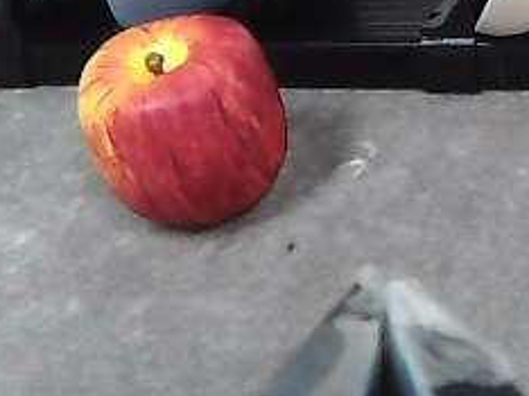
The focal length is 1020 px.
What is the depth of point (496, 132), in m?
0.384
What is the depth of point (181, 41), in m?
0.351
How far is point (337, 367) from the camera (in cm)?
10.3
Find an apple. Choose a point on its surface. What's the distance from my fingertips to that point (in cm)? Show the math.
Where the fingertips would meet: at (385, 304), depth ≈ 13.4 cm
Apple: at (179, 105), depth ≈ 33.2 cm
Forward = object depth - fingertip depth = 33.2 - 13.4 = 19.8 cm
Right of the fingertips ≈ -6.7 cm
Down from the fingertips ≈ -2.7 cm
Distance = √(forward² + right² + down²) = √(19.8² + (-6.7)² + (-2.7)²) = 21.1 cm
